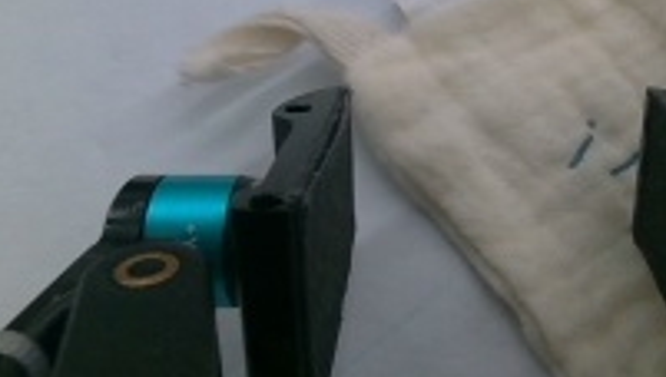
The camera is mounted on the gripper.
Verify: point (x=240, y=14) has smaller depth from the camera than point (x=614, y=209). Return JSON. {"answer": false}
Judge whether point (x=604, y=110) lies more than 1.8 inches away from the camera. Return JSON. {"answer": true}
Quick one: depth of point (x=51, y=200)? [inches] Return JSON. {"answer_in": 4.8}
